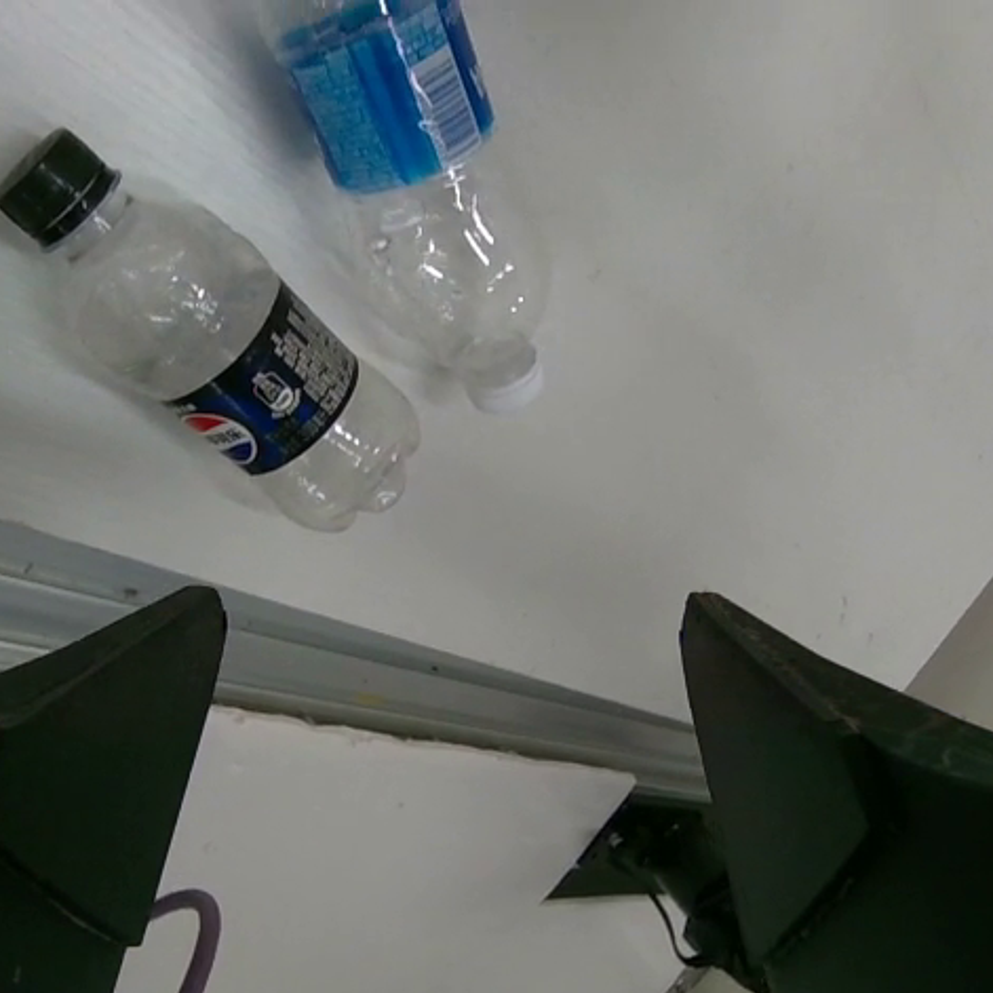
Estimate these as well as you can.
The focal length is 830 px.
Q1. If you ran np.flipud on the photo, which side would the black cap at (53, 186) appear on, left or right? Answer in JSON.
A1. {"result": "left"}

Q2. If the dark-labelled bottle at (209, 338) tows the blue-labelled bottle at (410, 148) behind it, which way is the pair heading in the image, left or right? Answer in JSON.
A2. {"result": "left"}

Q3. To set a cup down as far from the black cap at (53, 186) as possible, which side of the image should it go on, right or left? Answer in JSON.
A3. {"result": "right"}

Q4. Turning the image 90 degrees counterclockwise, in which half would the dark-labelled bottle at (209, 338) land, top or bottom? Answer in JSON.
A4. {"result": "bottom"}

